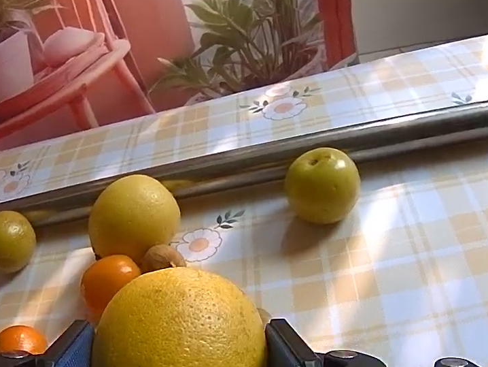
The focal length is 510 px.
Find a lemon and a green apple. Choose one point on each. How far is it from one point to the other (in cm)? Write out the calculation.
Lemon: at (133, 216), depth ≈ 31.3 cm
Green apple: at (322, 186), depth ≈ 29.3 cm
Difference in the image plane ≈ 11.4 cm
Depth difference = 31.3 - 29.3 = 2.0 cm
Distance = √(difference in the image plane² + depth difference²) = √(11.4² + 2.0²) = 11.6 cm
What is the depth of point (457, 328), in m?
0.230
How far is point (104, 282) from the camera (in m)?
0.299
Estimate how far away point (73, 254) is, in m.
0.371
